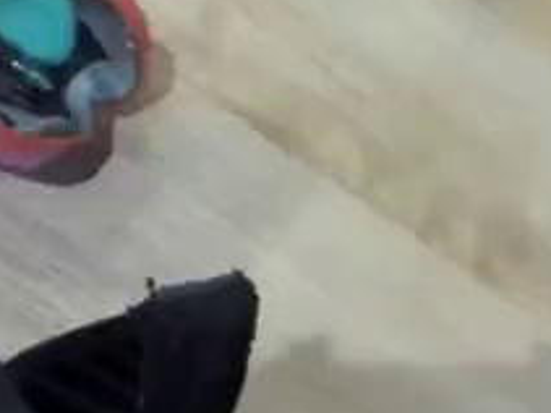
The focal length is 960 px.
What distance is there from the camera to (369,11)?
1.633 feet

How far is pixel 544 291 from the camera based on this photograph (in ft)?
1.570

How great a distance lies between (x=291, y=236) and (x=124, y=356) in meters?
0.315

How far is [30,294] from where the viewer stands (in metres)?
0.465

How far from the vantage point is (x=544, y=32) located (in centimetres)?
50.3

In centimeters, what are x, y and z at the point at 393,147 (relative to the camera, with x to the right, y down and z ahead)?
(6.0, -3.0, 48.6)

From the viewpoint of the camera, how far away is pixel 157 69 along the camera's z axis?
19.10 inches

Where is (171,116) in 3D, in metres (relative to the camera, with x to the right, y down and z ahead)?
(-0.048, -0.043, 0.482)

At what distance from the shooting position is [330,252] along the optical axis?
47.6 cm

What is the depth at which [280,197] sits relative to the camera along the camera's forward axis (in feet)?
1.570

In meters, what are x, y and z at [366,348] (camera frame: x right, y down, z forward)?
(0.045, 0.070, 0.469)

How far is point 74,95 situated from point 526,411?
0.260 meters

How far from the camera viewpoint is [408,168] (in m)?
0.486

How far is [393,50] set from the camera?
49.5cm
